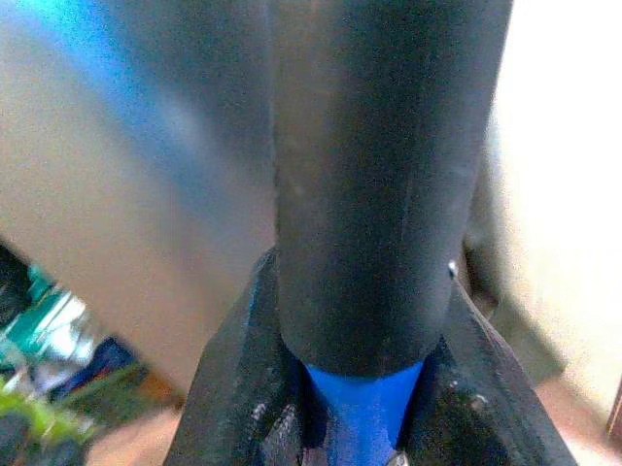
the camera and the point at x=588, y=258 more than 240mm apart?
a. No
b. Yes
b.
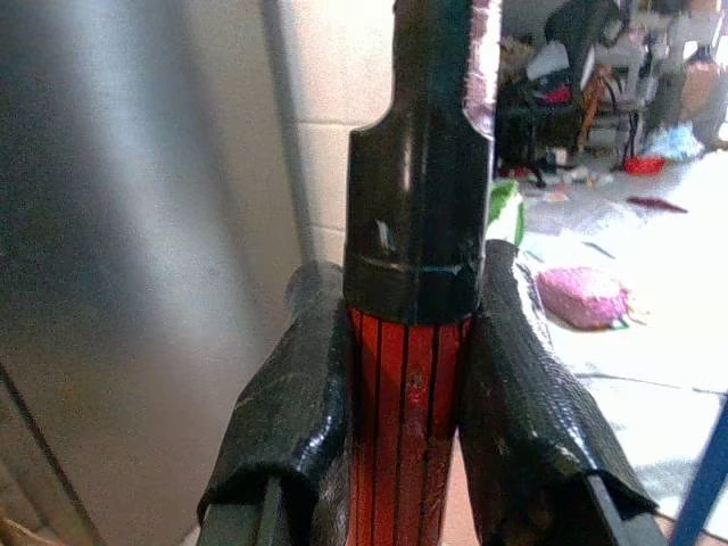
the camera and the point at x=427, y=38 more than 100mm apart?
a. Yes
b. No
b.
